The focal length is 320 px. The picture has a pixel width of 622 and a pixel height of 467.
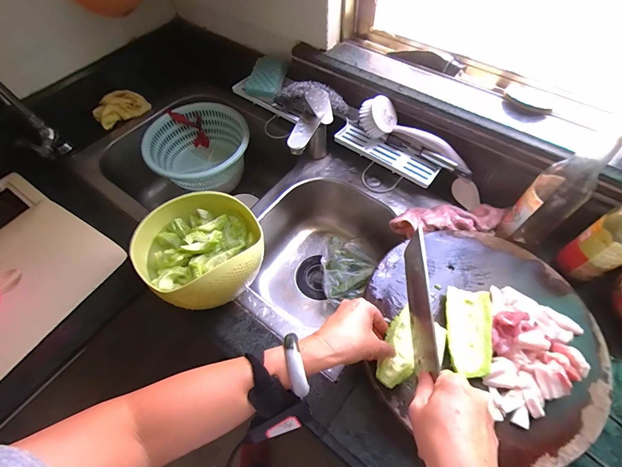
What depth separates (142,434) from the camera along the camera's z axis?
0.296 meters

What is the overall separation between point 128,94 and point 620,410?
3.703ft

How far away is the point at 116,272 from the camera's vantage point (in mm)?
586

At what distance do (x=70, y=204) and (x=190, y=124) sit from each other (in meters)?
0.369

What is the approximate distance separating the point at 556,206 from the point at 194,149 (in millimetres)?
848

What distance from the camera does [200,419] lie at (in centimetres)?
31.9

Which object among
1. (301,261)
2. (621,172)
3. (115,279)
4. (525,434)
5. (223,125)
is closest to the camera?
(525,434)

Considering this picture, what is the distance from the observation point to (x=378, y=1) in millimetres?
674

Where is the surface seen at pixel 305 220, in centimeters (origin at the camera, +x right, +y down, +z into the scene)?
(-1.4, -3.2, 79.0)

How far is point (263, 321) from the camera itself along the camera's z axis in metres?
0.540

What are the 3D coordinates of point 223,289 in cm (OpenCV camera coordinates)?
(-12.3, 8.0, 45.9)

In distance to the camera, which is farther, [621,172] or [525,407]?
[621,172]

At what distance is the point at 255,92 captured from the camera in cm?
71.1

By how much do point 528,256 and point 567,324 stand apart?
12.2 cm

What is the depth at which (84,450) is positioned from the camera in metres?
0.257

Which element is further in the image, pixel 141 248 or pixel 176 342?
pixel 176 342

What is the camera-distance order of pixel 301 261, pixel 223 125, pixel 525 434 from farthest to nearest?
pixel 223 125, pixel 301 261, pixel 525 434

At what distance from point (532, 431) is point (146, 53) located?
4.008 ft

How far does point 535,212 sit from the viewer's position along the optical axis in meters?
0.504

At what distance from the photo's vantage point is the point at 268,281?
2.394 ft

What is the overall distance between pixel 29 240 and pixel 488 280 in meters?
0.844

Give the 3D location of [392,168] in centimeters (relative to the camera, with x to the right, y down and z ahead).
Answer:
(15.5, -12.4, 61.7)
